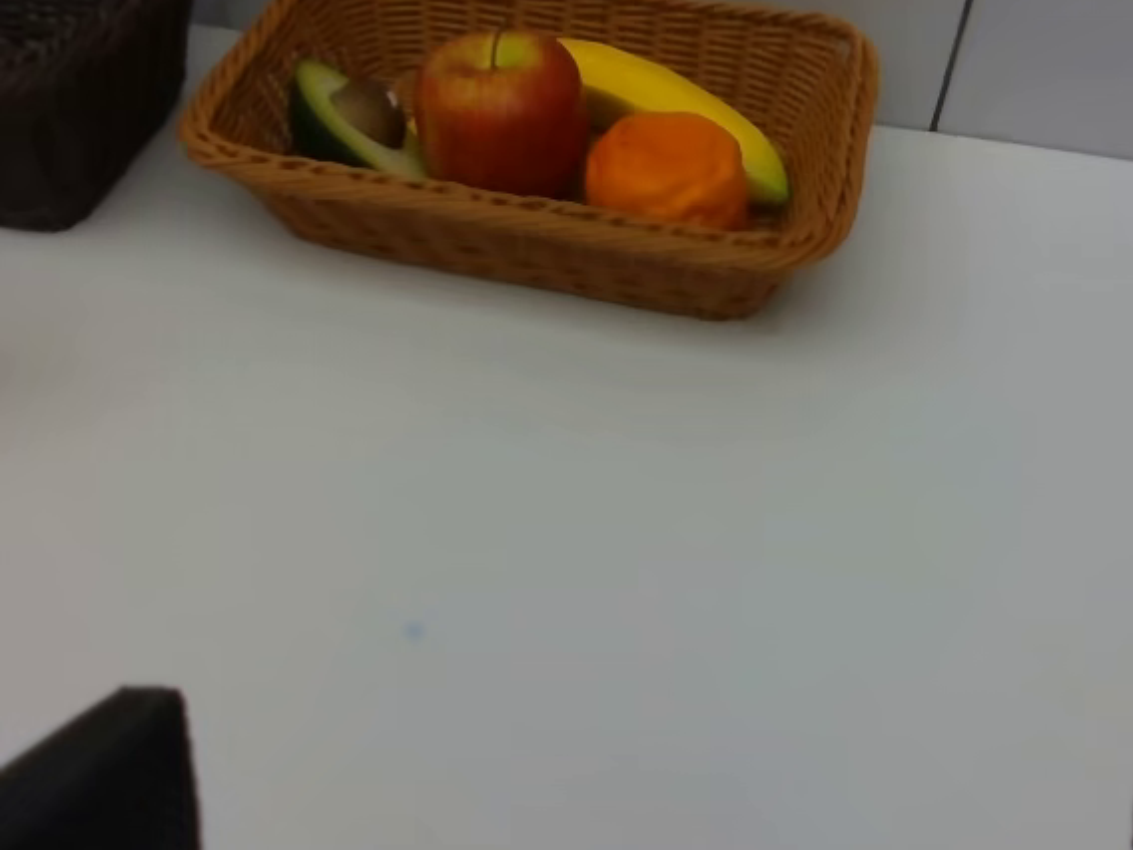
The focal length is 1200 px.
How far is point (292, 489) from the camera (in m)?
0.48
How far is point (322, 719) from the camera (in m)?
0.41
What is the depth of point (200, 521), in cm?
46.3
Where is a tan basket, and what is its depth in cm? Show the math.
Pixel: (541, 252)
Edge pixels: (210, 74), (862, 183)
Apparent size = sqrt((862 - 210)**2 + (183 - 74)**2) = 661 px
Physical size ~ 29.2 cm
Distance = focal length * physical size / apparent size = 1200 * 29.2 / 661 = 53.0 cm
